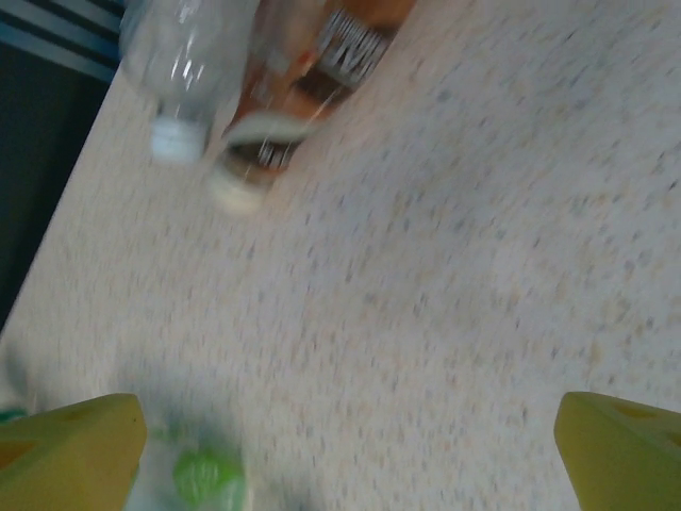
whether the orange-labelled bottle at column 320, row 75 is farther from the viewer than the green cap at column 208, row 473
No
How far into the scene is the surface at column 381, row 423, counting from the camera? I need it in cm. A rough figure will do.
21 cm, roughly.
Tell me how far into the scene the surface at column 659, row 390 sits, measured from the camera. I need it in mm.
Maybe 157 mm.
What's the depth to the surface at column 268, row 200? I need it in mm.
The camera is 241 mm from the surface at column 268, row 200.
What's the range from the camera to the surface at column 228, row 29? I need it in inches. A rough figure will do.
Estimated at 9 in.
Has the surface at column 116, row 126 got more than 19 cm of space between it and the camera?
Yes
